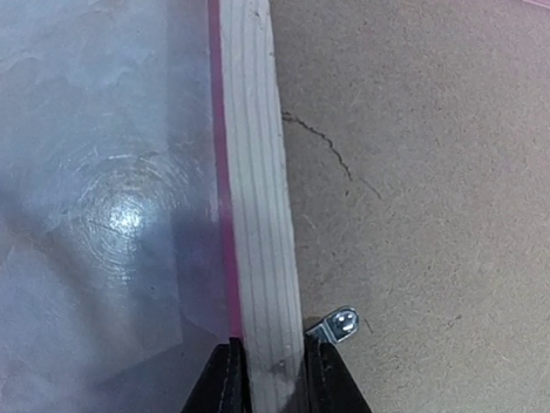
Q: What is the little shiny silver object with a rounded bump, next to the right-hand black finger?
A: It is a small metal clip.
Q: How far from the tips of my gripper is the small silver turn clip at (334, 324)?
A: ~2.0 centimetres.
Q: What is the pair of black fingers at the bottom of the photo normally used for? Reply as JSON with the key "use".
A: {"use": "gripping and holding objects"}
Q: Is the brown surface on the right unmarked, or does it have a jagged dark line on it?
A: It has a jagged dark line on it.
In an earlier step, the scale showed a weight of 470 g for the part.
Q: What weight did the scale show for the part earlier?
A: 470 g
